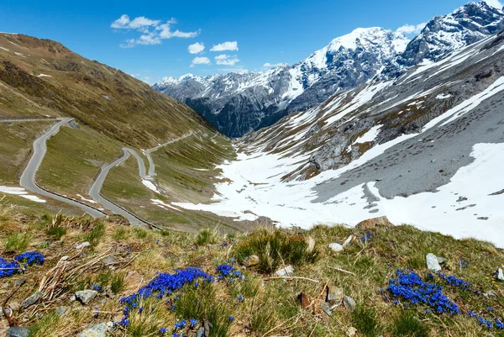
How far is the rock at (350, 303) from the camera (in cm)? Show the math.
Endpoints: (342, 298), (355, 307)
Actual span ≈ 30.8 cm
Apparent span = √((355 − 342)² + (307 − 298)²) = 16 px
Focal length ≈ 250 px
Distance from the camera = focal length × actual span ÷ apparent span = 250 × 30.8 ÷ 16 = 481.2 cm
